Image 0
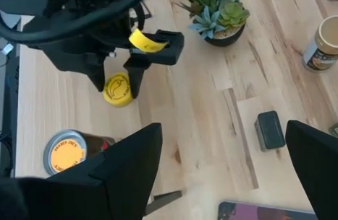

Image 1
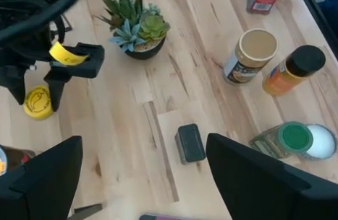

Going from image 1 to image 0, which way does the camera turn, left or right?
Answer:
left
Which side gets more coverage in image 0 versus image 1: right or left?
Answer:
left
